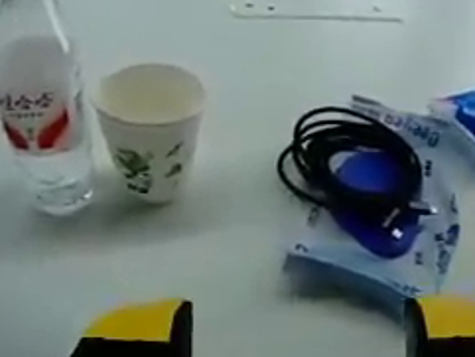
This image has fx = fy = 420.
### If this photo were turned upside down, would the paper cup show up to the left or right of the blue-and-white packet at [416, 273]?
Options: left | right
right

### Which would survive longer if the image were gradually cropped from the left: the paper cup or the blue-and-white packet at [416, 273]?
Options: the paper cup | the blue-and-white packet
the blue-and-white packet

